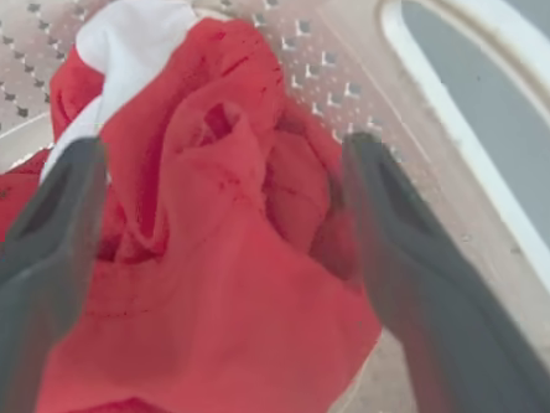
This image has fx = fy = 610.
Question: How far is the point at (200, 36) located from the point at (219, 204)?
1) 40 millimeters
2) 118 millimeters
3) 68 millimeters
Answer: 3

Question: How far do you reckon the point at (541, 184) is from the point at (491, 87)?
1) 33 millimeters
2) 58 millimeters
Answer: 2

Question: Between the point at (237, 148) and the point at (520, 111), how far is it?
1) 885 millimeters
2) 218 millimeters
3) 439 millimeters
4) 108 millimeters
Answer: 2

Question: Is the point at (219, 204) more distant from the camera than 80 millimeters?
1) Yes
2) No
Answer: 1

Question: If I'm looking through this camera, how far away is the point at (237, 148)?
1) 276 millimeters
2) 164 millimeters
Answer: 2

Question: Can you tell how far the point at (213, 5) is from the camera?
1) 295 millimeters
2) 209 millimeters
Answer: 2

Question: the depth at the point at (520, 111)?
1) 577 millimeters
2) 186 millimeters
3) 327 millimeters
4) 105 millimeters
Answer: 3

Question: Find the distance between the point at (541, 184) and the camera.
1) 333 millimeters
2) 183 millimeters
Answer: 1

